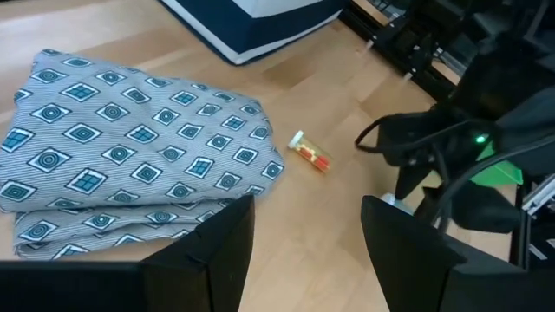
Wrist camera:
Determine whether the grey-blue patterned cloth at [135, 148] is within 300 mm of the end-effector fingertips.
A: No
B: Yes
B
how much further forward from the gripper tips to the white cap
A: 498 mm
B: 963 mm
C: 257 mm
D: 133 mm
C
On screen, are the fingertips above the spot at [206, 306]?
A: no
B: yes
B
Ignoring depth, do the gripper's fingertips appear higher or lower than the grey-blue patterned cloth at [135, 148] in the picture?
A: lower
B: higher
A
